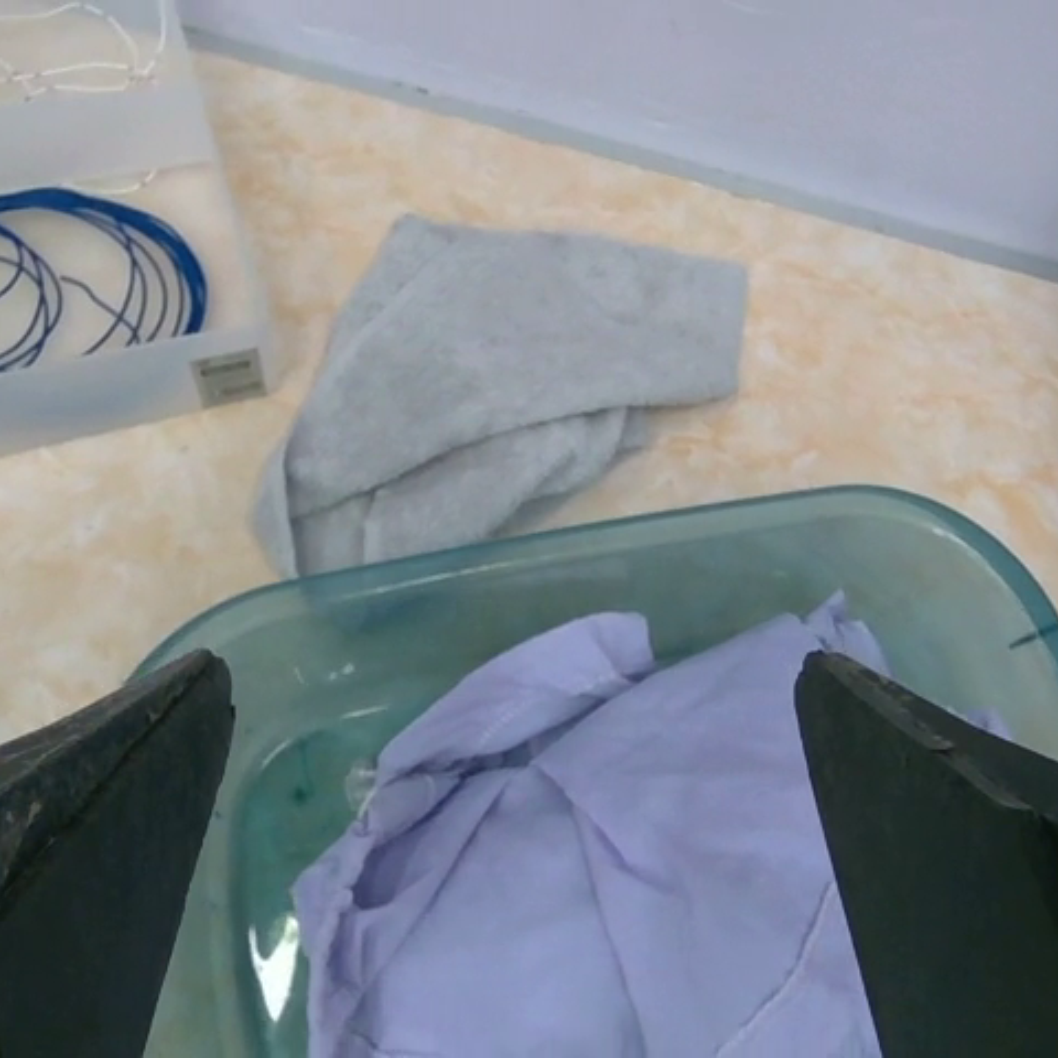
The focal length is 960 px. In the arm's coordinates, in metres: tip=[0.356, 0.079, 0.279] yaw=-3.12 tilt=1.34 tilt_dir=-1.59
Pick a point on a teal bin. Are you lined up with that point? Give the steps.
Teal bin: at (347, 644)
Spot straight below the gripper: (441, 856)
Error right in the image ≈ -0.038 m
Error up in the image ≈ 0.080 m
Image right, in the arm's axes = (cos(yaw), sin(yaw)) = (cos(-3.12), sin(-3.12)) = (-1.000, -0.022)
Image up, in the arm's axes = (-sin(yaw), cos(yaw)) = (0.022, -1.000)
Move = error right * image right + error up * image up = -0.038 * (-1.000, -0.022) + 0.080 * (0.022, -1.000) = (0.040, -0.079) m
Goal = tip + move = (0.356, 0.079) + (0.040, -0.079) = (0.396, 0.000) m
Distance to move = sqrt(0.040^2 + (-0.079)^2) = 0.089 m
Lined up (within 0.02 m)? 0.089 >= 0.02, so no
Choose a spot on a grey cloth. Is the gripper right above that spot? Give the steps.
Grey cloth: at (514, 336)
Spot straight below the gripper: (441, 856)
Error right in the image ≈ 0.024 m
Error up in the image ≈ 0.234 m
Image right, in the arm's axes = (cos(yaw), sin(yaw)) = (cos(-3.12), sin(-3.12)) = (-1.000, -0.022)
Image up, in the arm's axes = (-sin(yaw), cos(yaw)) = (0.022, -1.000)
Move = error right * image right + error up * image up = 0.024 * (-1.000, -0.022) + 0.234 * (0.022, -1.000) = (-0.019, -0.235) m
Goal = tip + move = (0.356, 0.079) + (-0.019, -0.235) = (0.337, -0.156) m
Distance to move = sqrt((-0.019)^2 + (-0.235)^2) = 0.236 m
Lined up (within 0.02 m)? 0.236 >= 0.02, so no
